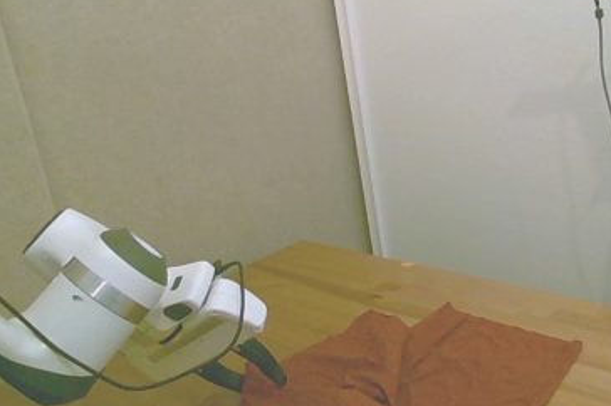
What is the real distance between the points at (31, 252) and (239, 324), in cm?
23.6
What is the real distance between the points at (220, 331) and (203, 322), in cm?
2.2
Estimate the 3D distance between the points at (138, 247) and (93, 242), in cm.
4.5
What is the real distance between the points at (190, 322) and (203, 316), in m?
0.018
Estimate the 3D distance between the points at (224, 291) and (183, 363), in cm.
13.6
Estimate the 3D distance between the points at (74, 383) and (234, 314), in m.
0.180
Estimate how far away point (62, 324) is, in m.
0.635
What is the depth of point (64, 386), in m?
0.635
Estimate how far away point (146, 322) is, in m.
0.759
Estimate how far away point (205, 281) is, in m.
0.768
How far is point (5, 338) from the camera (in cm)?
59.5
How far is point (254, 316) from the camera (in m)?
0.783
